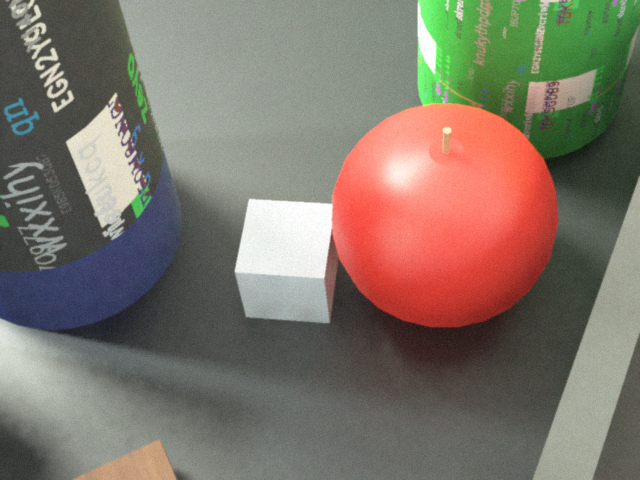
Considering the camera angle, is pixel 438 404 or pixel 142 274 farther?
pixel 142 274

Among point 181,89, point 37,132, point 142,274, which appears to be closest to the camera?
point 37,132

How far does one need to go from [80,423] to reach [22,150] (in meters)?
0.108

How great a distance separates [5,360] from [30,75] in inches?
5.29

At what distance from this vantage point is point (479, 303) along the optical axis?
343 mm

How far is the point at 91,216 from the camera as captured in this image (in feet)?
1.147

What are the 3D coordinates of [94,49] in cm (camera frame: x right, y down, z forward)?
(-6.6, -5.5, 31.0)

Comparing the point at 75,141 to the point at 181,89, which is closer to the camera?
the point at 75,141

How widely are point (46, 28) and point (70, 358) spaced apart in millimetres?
142

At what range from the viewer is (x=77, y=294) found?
0.377 metres

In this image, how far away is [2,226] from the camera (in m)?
0.338

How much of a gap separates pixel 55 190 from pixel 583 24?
0.595 ft

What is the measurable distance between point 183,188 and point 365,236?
111mm

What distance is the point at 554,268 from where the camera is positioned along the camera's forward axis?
394 millimetres

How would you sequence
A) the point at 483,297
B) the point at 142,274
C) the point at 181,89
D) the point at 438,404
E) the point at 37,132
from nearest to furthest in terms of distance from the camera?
the point at 37,132
the point at 483,297
the point at 438,404
the point at 142,274
the point at 181,89

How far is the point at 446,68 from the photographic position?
39.4 cm

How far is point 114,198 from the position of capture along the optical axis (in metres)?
0.353

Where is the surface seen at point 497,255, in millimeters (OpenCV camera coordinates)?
(56, 5, 334)

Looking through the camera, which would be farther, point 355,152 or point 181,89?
point 181,89

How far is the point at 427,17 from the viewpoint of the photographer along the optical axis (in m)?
0.389

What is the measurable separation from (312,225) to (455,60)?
80 millimetres

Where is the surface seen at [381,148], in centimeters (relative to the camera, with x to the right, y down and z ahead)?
(2.0, -3.0, 34.6)

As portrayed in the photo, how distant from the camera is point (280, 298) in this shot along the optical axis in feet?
1.236
